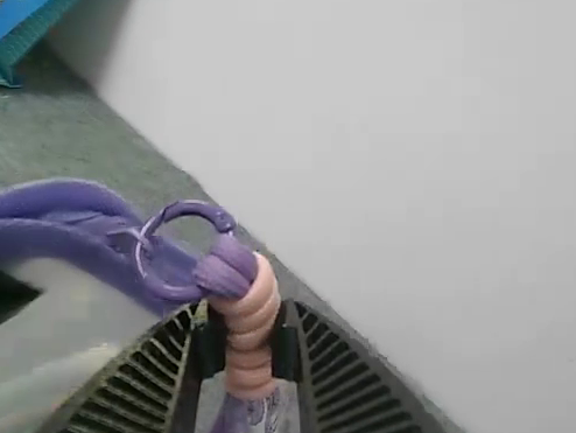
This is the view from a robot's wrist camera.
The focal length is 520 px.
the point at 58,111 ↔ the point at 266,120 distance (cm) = 24
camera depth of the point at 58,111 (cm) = 58
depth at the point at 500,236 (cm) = 45
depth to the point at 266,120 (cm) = 54
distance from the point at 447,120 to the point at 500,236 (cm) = 11
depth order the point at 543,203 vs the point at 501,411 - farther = point at 501,411
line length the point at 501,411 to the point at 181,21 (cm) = 50
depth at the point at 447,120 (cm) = 45
